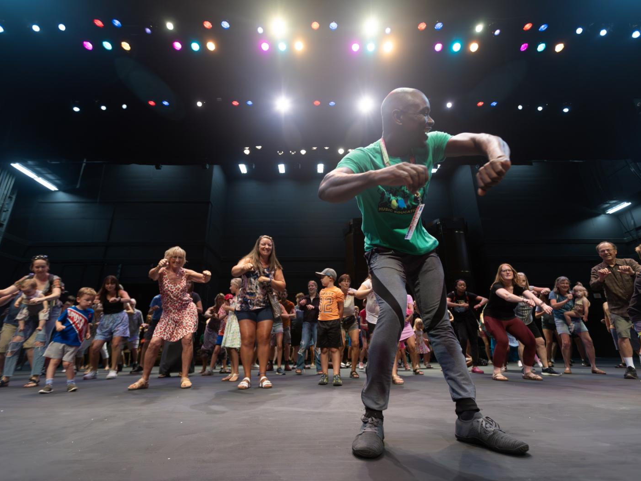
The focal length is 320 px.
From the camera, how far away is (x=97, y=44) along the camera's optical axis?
253 inches

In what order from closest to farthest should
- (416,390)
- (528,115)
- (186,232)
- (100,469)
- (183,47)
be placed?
(100,469), (416,390), (183,47), (528,115), (186,232)

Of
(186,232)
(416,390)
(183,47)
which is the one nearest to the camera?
(416,390)

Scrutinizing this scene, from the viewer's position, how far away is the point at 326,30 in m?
6.38

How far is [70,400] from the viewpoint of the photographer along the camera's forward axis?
3256 millimetres

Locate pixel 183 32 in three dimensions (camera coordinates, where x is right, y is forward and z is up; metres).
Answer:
(-2.66, 6.28, 4.05)

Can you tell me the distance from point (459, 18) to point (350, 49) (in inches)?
82.7

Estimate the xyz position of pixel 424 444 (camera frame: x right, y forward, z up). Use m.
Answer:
(0.51, 1.56, -0.99)

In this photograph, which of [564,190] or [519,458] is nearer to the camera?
[519,458]

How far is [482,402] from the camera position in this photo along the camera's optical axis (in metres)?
2.78

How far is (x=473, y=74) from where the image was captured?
7145 mm

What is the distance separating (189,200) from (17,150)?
18.1 feet

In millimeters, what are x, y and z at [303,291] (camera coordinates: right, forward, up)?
(-710, 14004, -2205)

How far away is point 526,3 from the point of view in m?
5.84

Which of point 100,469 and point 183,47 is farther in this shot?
point 183,47

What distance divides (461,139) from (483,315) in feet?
13.3

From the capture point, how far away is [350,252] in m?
13.1

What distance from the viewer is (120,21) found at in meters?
6.12

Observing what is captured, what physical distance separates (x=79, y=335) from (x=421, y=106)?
499cm

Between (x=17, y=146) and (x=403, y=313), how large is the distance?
36.9 feet

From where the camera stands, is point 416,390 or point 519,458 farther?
point 416,390

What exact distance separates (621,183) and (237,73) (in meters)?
15.2

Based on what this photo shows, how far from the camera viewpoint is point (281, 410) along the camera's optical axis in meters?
2.60
